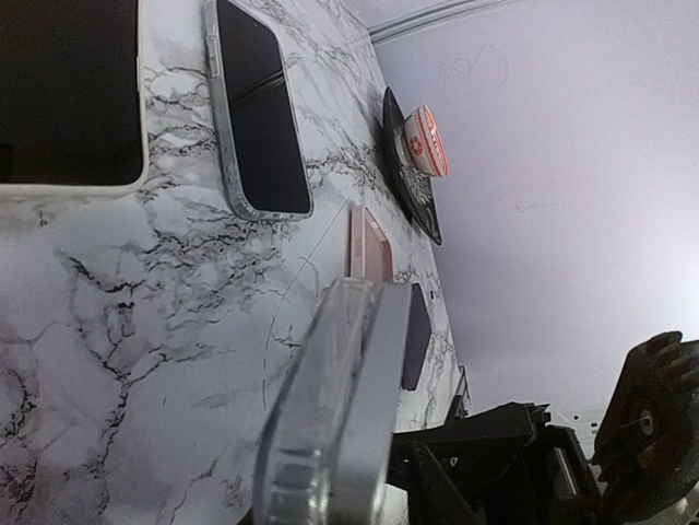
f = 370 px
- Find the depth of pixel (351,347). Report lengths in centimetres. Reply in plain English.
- From the lens, pixel (351,347) is about 8.3cm away.
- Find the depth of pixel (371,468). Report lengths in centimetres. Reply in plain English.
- From the lens, pixel (371,468) is about 6.5cm away.
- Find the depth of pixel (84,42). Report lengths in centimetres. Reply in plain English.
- From the lens, pixel (84,42) is about 9.1cm away.
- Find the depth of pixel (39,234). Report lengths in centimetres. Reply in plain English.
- From the lens, pixel (39,234) is about 8.5cm away.
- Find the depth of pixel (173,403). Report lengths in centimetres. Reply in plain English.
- From the lens, pixel (173,403) is about 12.0cm away.
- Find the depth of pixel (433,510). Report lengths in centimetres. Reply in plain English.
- From the lens, pixel (433,510) is about 6.1cm away.
